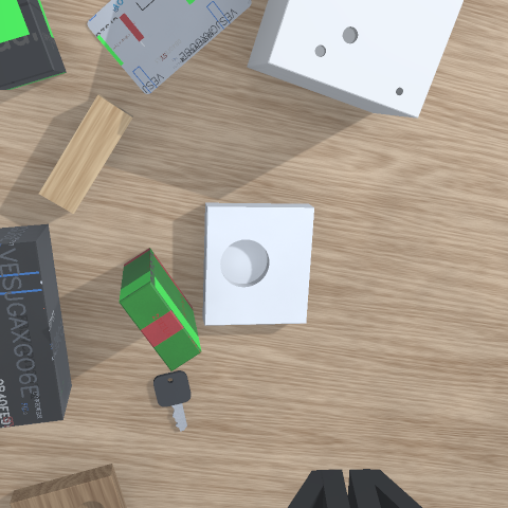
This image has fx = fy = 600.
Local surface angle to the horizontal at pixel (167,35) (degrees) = 0
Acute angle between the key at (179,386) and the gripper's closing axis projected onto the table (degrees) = 82
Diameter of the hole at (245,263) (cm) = 3
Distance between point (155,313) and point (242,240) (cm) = 9
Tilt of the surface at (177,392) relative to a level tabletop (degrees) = 0
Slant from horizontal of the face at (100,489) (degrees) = 0
